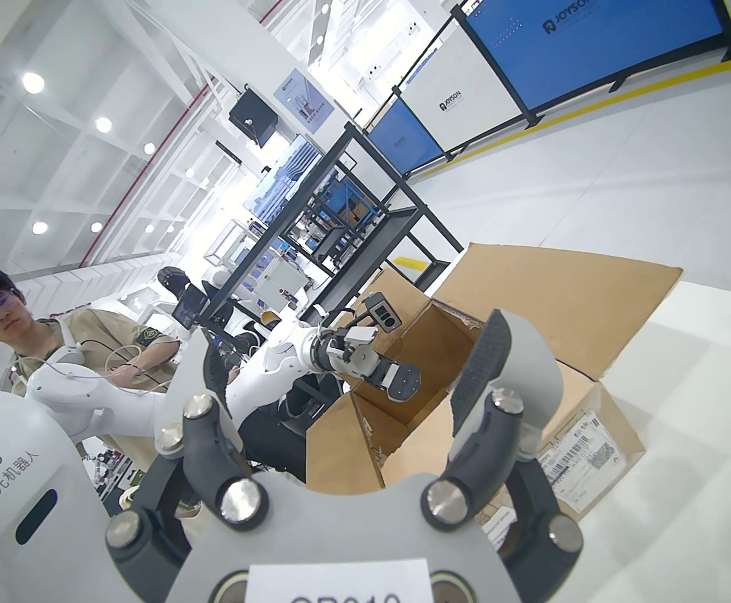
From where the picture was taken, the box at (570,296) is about 27 cm away.
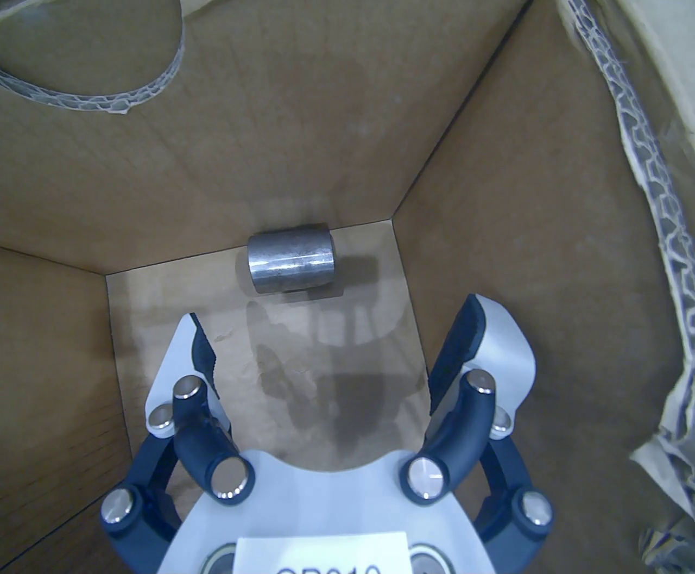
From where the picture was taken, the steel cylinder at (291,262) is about 16 cm away.
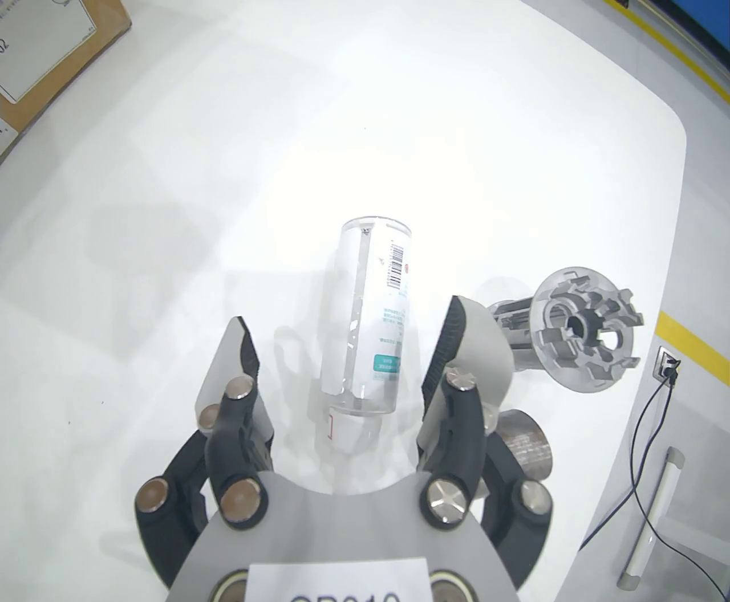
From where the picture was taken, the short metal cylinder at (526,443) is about 13 cm away.
